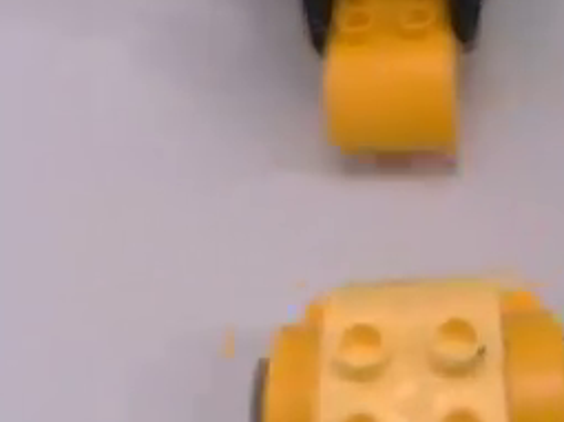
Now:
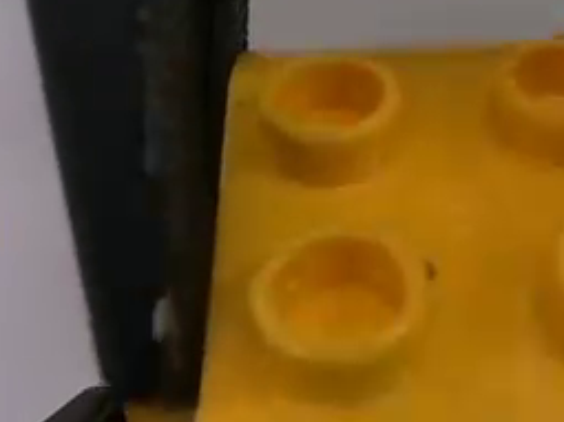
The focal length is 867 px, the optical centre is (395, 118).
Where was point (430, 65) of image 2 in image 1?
moved
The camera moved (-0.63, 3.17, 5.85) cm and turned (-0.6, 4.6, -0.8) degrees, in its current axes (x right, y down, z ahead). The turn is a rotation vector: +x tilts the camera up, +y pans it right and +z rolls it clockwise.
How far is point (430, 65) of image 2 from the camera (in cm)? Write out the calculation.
Match in image 1: it moved, so can't triangulate
Estimated depth ~ 6.7 cm
